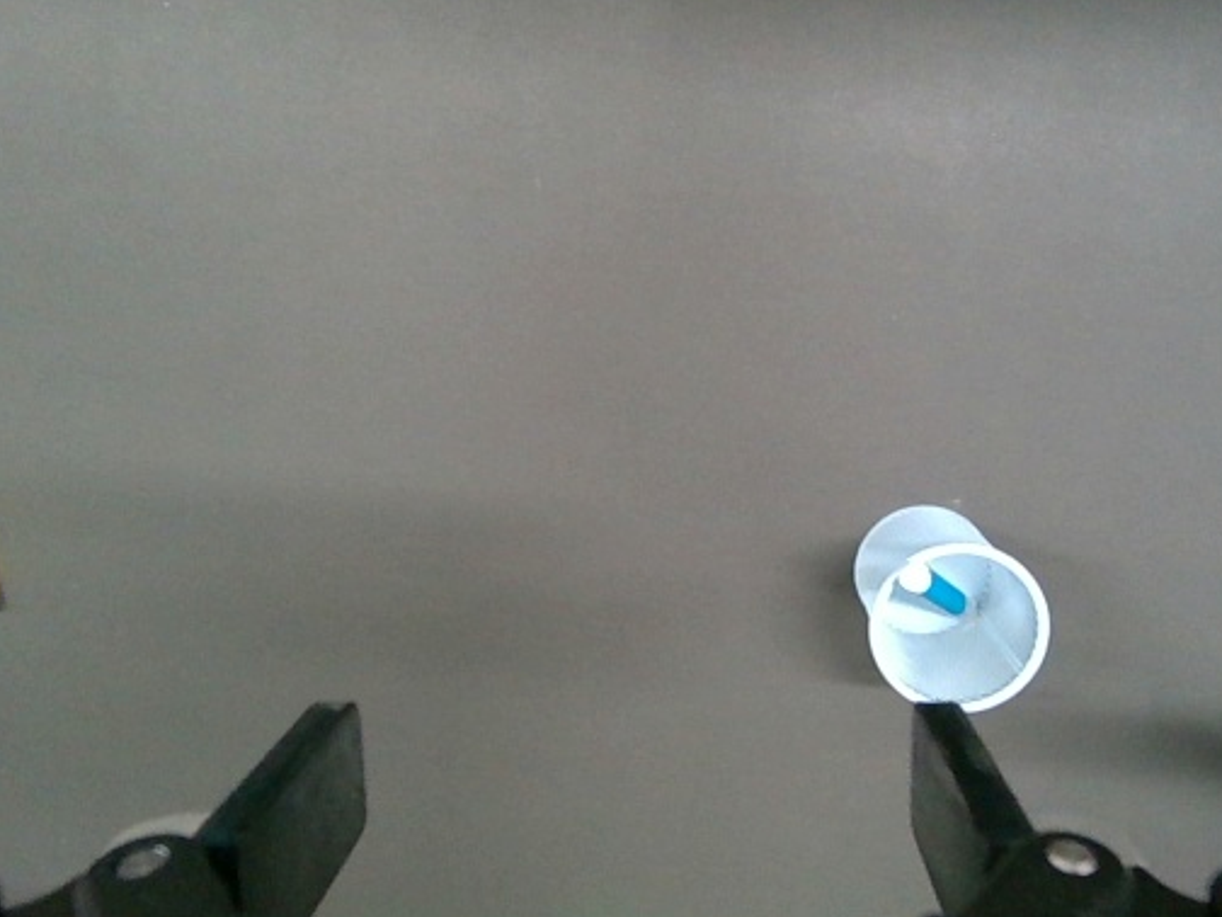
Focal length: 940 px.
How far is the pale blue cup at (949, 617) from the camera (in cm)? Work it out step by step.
Real span ≈ 12.6 cm
Edges: (866, 534), (1022, 691)
Apparent span = √((1022 - 866)² + (691 - 534)²) = 221 px
Depth = focal length × real span / apparent span = 940 × 12.6 / 221 = 53.6 cm
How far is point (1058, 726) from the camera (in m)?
0.581
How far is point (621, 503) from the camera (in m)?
0.576
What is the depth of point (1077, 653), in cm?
57.4
